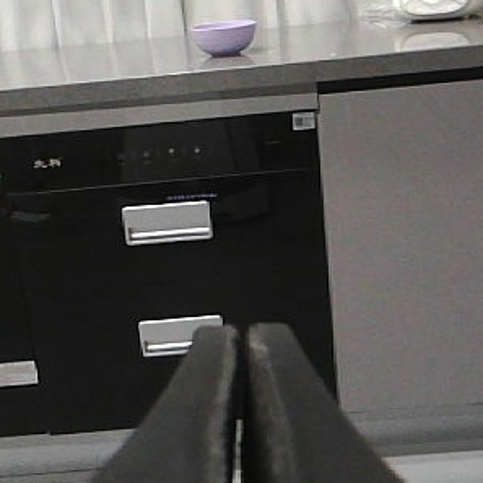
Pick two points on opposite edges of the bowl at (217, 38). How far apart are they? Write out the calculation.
True size ≈ 11.4 cm
Opposite edges: (192, 38), (252, 38)
Apparent size = 252 − 192 = 60 px
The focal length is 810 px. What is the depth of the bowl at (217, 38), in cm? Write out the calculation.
Depth = focal length × true size / apparent size = 810 × 11.4 / 60 = 153.9 cm
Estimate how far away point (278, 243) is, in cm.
146.0
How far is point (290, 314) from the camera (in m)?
1.506
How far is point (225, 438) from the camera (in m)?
0.087
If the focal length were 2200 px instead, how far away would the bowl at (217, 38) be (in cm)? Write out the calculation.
Depth = focal length × true size / apparent size = 2200 × 11.4 / 60 = 418.0 cm
